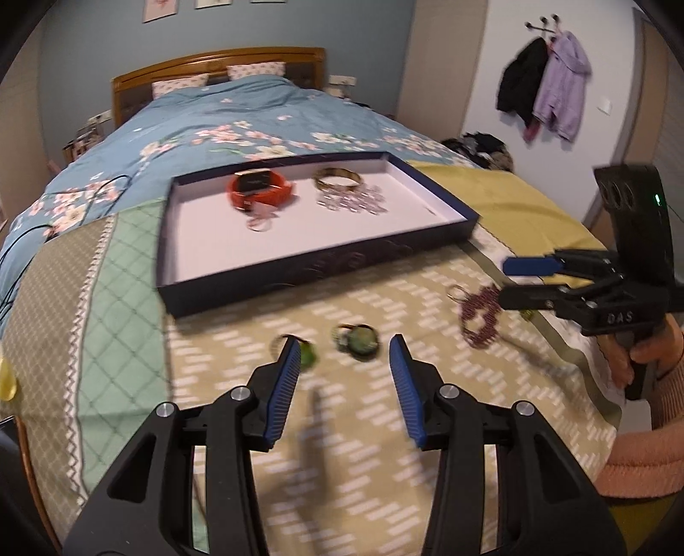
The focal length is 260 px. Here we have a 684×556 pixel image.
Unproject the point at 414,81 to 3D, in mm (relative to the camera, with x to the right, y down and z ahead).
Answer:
(662, -1856, 1945)

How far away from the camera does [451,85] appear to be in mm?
1604

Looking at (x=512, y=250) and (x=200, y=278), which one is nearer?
(x=200, y=278)

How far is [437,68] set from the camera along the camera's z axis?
5.381 feet

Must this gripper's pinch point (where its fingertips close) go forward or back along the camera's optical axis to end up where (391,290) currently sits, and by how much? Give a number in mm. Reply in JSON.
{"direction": "forward", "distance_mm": 70}

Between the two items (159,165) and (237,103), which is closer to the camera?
(159,165)

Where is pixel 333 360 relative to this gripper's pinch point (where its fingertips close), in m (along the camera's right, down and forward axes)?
(-0.007, 0.016, 0.022)

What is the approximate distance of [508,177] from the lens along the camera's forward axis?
475 mm

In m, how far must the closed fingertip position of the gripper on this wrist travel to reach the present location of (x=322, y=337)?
0.036

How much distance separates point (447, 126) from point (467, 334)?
87.36 inches

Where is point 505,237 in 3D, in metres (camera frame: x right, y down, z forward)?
(0.203, -0.048, 0.287)

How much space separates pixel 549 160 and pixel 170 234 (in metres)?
1.831

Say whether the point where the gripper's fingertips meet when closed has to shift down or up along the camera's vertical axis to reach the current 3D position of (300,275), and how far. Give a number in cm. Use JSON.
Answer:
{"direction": "up", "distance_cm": 3.5}

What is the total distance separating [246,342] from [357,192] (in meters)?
0.221

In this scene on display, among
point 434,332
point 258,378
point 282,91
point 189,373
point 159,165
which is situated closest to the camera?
point 258,378

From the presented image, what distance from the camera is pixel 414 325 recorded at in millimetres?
178

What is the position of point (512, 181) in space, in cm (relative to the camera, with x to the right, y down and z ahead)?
(36.1, -20.2, 45.9)

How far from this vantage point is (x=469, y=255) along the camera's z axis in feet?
0.813

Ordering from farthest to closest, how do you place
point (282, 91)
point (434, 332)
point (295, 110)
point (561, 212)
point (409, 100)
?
point (409, 100), point (282, 91), point (295, 110), point (561, 212), point (434, 332)

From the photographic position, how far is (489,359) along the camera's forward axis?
0.530 feet

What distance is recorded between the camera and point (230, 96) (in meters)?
1.289

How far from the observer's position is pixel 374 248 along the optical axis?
0.200m

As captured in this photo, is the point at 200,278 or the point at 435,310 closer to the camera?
the point at 200,278

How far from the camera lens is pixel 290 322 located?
0.553 feet

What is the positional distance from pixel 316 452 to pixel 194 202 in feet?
0.905

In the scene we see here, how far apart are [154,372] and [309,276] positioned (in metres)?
0.128

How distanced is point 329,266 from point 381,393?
0.096 m
